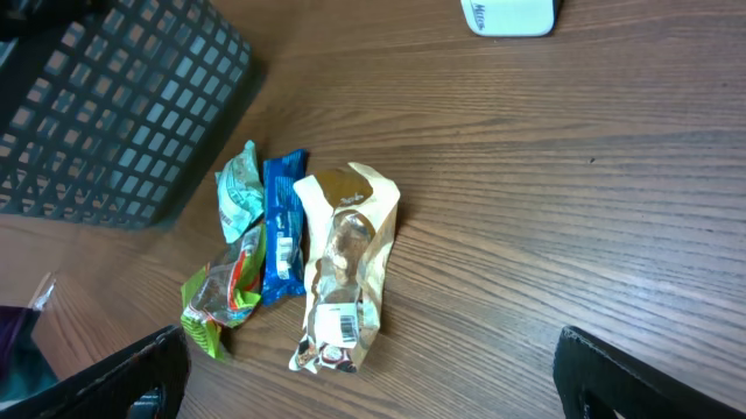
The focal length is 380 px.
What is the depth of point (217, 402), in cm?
45.0
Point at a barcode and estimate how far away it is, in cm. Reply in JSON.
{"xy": [347, 326], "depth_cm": 33.0}
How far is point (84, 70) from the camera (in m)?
0.447
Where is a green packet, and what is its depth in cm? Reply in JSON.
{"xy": [222, 291], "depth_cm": 42.5}
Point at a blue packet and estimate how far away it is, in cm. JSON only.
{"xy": [283, 169], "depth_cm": 46.7}
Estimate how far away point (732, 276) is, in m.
0.245
